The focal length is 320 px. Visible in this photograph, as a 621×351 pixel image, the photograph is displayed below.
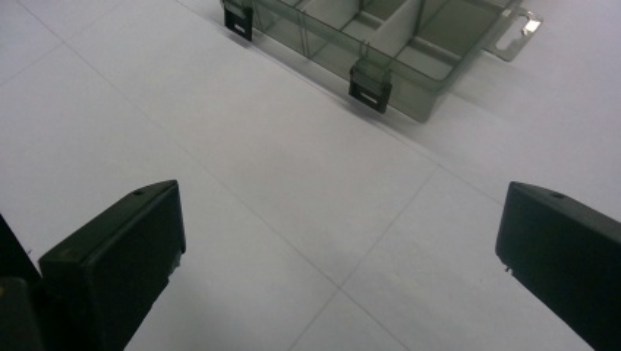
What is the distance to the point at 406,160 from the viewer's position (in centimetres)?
19.3

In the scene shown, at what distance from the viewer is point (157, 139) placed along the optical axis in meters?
0.22

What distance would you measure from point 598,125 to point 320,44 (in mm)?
178

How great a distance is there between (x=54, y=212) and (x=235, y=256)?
4.93 inches

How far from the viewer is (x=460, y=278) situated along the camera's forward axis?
16.3 centimetres

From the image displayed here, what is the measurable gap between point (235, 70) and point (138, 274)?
19.6 centimetres

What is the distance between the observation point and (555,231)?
0.07 meters

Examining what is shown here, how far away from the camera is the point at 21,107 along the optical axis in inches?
9.57

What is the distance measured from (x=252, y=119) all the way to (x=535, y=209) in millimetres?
175

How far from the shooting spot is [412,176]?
0.619 feet

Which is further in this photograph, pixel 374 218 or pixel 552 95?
pixel 552 95

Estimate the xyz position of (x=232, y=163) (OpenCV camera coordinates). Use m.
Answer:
(-0.050, -0.008, 0.204)

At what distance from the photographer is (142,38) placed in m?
0.26

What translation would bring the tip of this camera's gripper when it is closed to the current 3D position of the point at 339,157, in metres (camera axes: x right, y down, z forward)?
(0.009, -0.018, 0.086)

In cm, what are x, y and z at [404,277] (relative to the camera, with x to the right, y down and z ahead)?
(5.0, 5.3, 16.6)

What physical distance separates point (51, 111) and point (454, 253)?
0.967 ft

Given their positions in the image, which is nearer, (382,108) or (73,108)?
(382,108)

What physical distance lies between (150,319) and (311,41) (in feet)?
0.62

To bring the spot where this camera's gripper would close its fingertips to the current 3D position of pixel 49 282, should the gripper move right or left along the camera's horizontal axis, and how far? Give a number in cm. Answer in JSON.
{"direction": "left", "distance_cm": 5.4}

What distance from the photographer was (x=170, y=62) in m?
0.25

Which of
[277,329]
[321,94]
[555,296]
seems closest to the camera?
[555,296]

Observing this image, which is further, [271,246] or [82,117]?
[82,117]

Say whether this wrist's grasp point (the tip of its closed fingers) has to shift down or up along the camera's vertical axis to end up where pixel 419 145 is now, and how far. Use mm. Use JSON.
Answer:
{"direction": "up", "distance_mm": 25}

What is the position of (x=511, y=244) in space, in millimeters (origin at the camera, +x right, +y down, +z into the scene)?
(56, 19, 87)

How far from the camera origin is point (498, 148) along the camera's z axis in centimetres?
19.1

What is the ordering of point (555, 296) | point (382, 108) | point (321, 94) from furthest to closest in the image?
point (321, 94) > point (382, 108) > point (555, 296)

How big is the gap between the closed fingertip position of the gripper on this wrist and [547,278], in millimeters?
63
